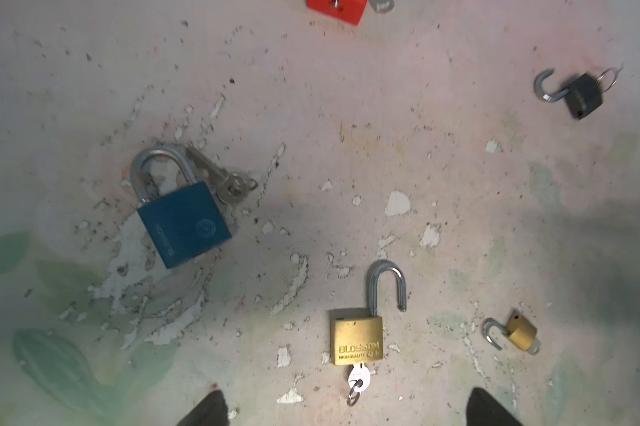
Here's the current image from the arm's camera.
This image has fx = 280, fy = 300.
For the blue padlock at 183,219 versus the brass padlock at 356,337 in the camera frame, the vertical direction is up.
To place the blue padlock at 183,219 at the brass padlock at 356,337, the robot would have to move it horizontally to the right in the image.
